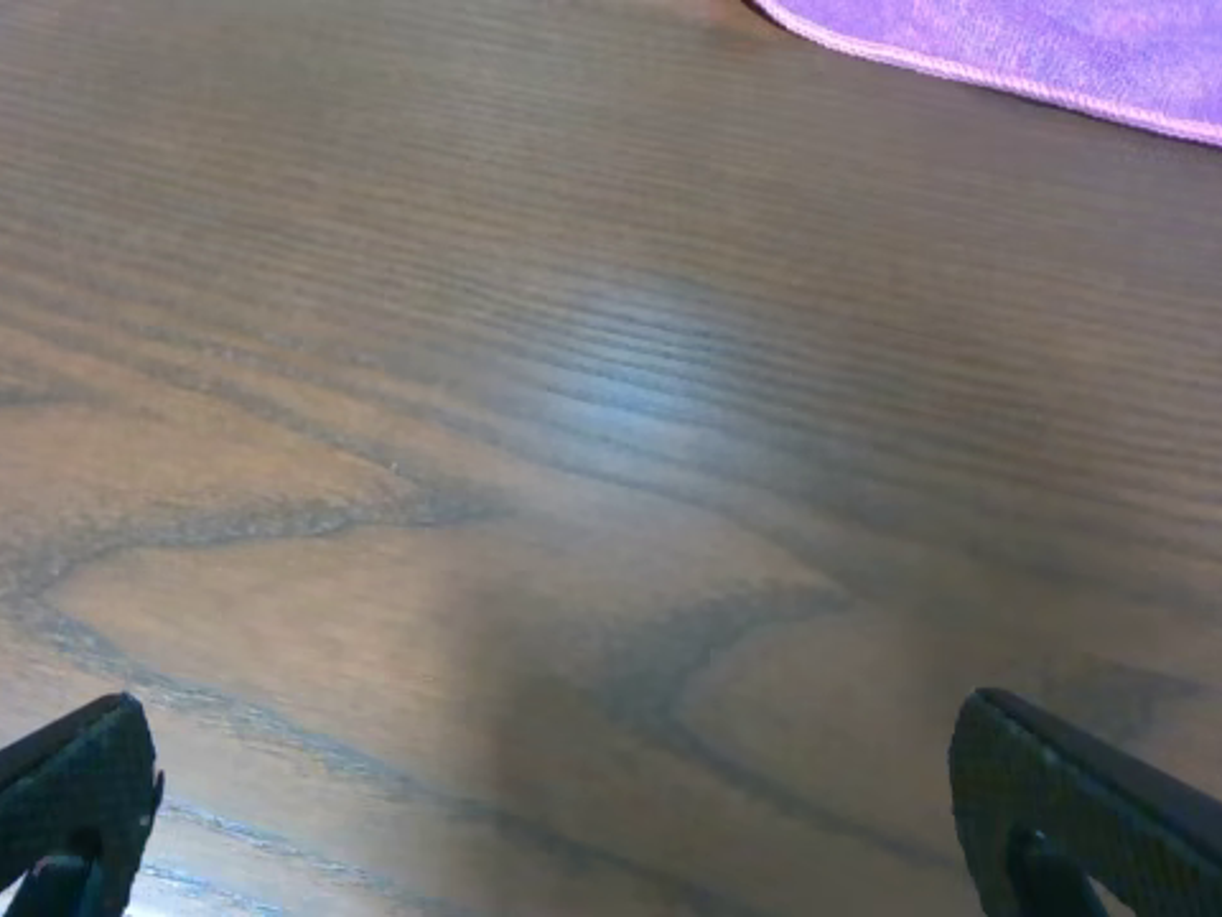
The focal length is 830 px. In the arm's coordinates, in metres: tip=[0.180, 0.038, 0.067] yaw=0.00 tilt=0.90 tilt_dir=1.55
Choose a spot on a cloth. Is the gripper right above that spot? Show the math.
Cloth: pixel (1218, 72)
Where the gripper would land: (530, 809)
Gap right in the image ≈ 0.210 m
Gap up in the image ≈ 0.208 m
Image right, in the arm's axes = (cos(yaw), sin(yaw)) = (cos(0.00), sin(0.00)) = (1.000, 0.000)
Image up, in the arm's axes = (-sin(yaw), cos(yaw)) = (0.000, 1.000)
Move = gap right × image right + gap up × image up = 0.210 × (1.000, 0.000) + 0.208 × (0.000, 1.000) = (0.210, 0.208) m
Goal = tip + move = (0.180, 0.038) + (0.210, 0.208) = (0.390, 0.246) m
Distance to move = √(0.210² + 0.208²) = 0.296 m
Lined up (within 0.02 m)? 0.296 ≥ 0.02, so no
